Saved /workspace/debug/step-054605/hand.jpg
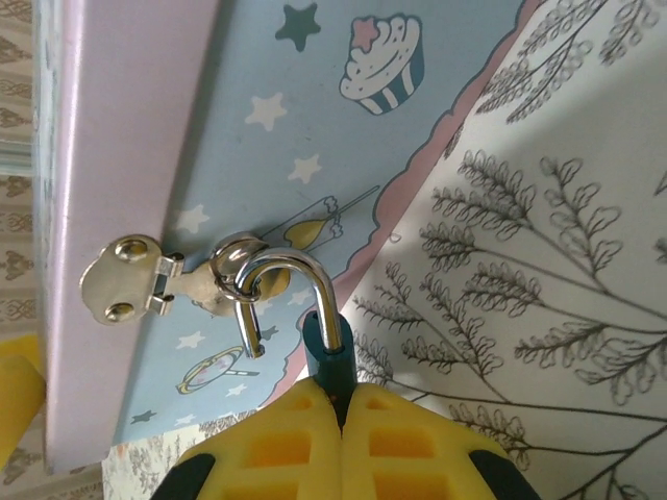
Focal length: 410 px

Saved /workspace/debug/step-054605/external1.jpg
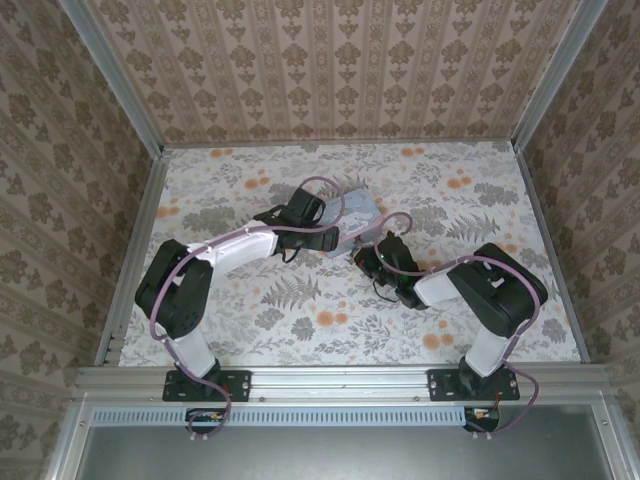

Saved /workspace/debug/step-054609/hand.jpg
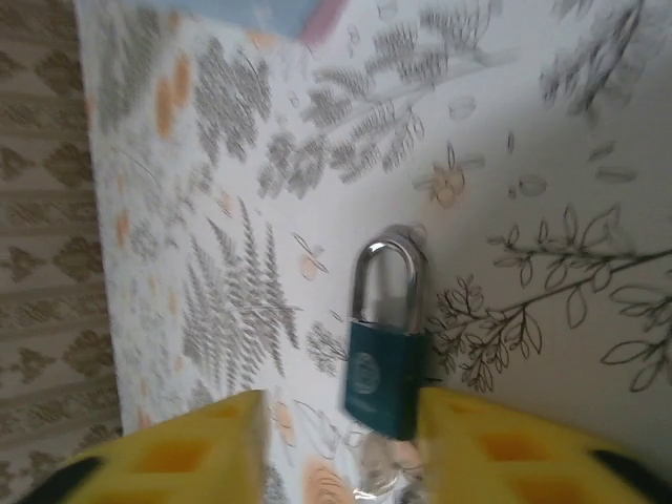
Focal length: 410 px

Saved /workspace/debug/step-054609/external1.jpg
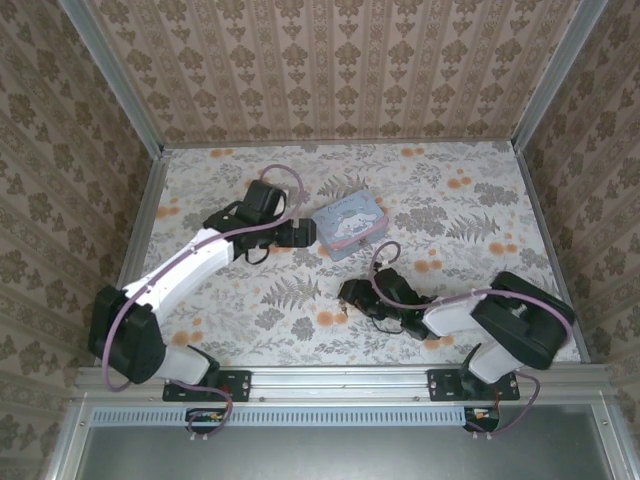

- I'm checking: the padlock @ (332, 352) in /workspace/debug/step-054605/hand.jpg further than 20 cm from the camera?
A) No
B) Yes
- A
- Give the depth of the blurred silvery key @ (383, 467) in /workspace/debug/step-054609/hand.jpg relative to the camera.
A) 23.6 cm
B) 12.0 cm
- B
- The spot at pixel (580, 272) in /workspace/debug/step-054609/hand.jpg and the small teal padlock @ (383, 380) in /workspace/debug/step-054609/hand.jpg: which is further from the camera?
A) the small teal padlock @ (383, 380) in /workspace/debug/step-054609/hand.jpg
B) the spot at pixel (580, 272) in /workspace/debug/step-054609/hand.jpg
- A
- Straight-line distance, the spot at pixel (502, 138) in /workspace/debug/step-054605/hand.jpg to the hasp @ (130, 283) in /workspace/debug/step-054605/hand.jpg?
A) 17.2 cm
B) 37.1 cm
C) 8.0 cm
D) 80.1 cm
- C
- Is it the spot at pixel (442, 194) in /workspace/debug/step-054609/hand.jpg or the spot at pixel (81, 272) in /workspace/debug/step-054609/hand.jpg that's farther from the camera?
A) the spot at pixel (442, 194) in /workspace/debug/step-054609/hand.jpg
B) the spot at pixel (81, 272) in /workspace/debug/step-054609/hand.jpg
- B
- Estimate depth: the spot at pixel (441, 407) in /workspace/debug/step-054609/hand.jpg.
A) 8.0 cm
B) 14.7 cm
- A
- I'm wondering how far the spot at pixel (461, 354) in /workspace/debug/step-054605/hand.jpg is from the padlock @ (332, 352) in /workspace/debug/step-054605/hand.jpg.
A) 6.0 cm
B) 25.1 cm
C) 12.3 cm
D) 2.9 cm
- D
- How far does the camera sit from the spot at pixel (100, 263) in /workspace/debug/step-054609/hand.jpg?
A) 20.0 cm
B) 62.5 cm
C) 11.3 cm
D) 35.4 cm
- B
